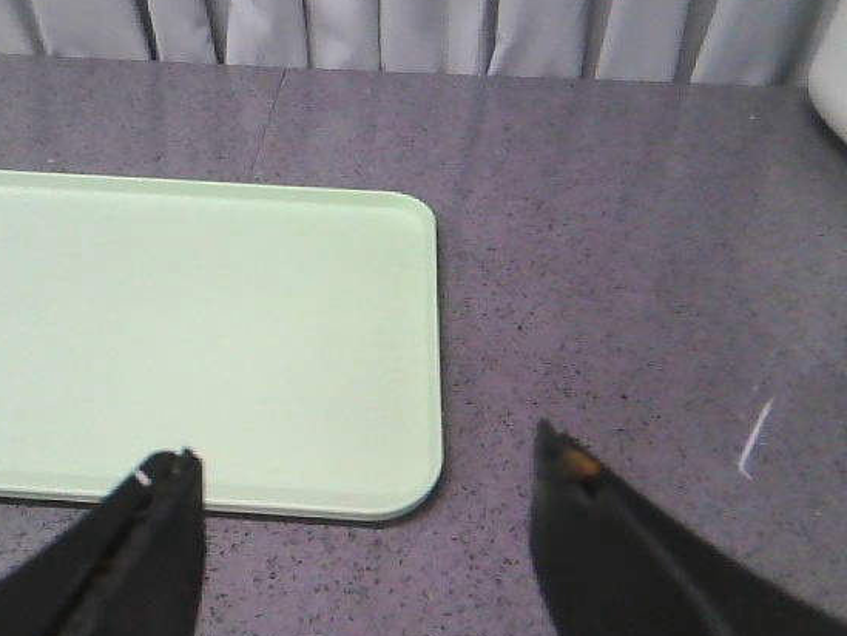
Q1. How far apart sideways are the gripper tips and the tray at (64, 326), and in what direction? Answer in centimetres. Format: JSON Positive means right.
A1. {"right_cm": -16.6}

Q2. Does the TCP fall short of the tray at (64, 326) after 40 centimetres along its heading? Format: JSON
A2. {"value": false}

